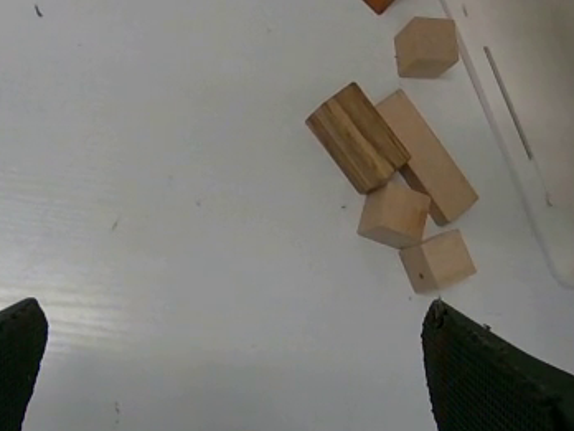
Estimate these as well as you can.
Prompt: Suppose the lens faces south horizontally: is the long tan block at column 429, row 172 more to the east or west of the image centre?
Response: west

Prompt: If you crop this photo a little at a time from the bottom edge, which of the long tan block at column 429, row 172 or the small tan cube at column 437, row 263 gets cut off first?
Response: the small tan cube

